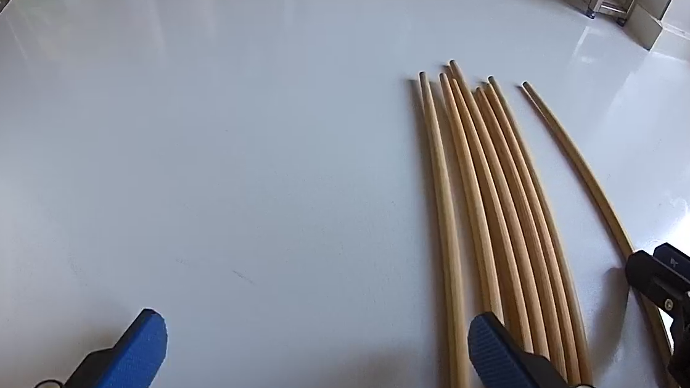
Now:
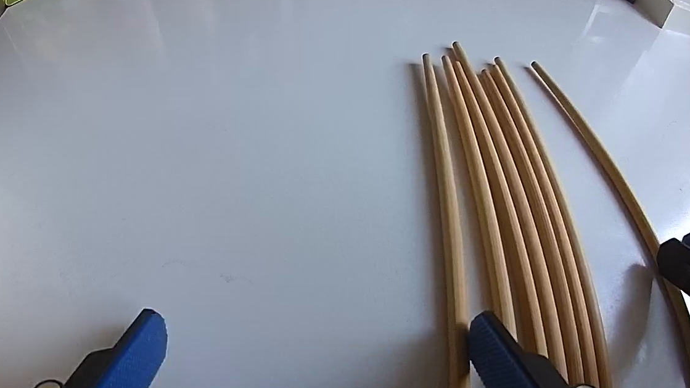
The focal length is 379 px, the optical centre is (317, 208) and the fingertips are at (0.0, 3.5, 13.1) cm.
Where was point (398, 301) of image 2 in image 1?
[397, 301]
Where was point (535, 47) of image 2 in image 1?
[528, 67]
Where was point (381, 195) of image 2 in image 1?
[382, 202]
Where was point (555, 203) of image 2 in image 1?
[541, 214]
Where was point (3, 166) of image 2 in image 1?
[6, 160]
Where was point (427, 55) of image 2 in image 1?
[423, 72]
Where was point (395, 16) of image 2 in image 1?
[396, 33]
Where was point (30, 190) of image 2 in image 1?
[35, 185]
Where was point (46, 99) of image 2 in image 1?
[51, 95]
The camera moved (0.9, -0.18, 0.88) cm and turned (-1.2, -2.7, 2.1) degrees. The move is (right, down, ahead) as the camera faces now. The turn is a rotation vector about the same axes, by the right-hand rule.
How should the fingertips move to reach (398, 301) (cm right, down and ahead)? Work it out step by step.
In image 1: (397, 301)
Lens distortion: small
Corrected for the turn = (397, 301) rotated by (1.2, 2.7, -2.1) degrees = (419, 290)
Disparity in x = 419 - 398 = 21 px
Pixels from centre = 419 - 317 = 102 px
Depth = (focal length * move right - pixels from centre * move ahead) / disparity = (379 * 0.9 - 102 * 0.88) / 21 = (341.1 - 89.76) / 21 = 251.34 / 21 = 12.0 cm
Right of the camera ≈ 2.7 cm
Down from the camera ≈ 3.1 cm
From the fingertips = (right, down, depth) - fingertips = (2.7, 3.1, 12.0) - (0.0, 3.5, 13.1) = (2.7, -0.4, -1.1) cm
Would closing now pinch that exact spot? maybe
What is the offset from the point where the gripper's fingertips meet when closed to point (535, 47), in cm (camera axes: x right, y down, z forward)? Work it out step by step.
In image 1: (528, 67)
Lens distortion: too large to triangulate
Depth by eye ≈ 20.6 cm
Right of the camera ≈ 14.6 cm
Down from the camera ≈ -10.7 cm
From the fingertips = (right, down, depth) - fingertips = (14.6, -10.7, 20.6) - (0.0, 3.5, 13.1) = (14.6, -14.2, 7.5) cm
Would closing now pinch that exact spot? no
